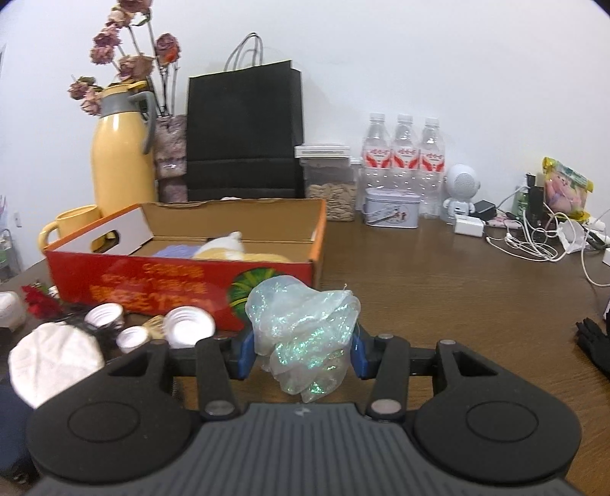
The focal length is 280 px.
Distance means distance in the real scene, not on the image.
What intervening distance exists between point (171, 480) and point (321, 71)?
0.70m

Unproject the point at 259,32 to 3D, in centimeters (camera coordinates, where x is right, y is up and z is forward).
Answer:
(-11.0, 54.3, 53.2)

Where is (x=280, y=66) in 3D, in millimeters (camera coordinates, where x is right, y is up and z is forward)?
(-46, 365, 462)

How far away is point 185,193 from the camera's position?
0.62 m

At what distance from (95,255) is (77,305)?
0.09m

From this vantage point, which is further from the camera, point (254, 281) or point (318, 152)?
point (318, 152)

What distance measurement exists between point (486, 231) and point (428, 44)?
0.45 meters

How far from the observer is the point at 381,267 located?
0.36 meters

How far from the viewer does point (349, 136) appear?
60.4cm

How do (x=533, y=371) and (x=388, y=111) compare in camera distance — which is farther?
(x=388, y=111)

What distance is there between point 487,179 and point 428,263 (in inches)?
15.30

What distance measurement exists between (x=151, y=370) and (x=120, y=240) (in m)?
0.40

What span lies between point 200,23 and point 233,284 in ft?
2.44

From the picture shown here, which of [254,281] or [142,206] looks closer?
[254,281]

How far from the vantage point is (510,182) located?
55.9cm

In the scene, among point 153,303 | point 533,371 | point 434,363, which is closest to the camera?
point 434,363

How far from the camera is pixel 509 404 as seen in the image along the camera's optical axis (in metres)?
0.05

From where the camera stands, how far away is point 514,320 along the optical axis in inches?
9.31

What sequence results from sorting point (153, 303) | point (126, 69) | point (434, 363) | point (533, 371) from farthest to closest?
point (126, 69), point (153, 303), point (533, 371), point (434, 363)

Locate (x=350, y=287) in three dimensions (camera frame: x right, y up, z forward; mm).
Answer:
(52, -36, 318)

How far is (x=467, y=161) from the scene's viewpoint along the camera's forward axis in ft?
1.87

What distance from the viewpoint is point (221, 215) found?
1.429 ft

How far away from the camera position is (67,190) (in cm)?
81.1
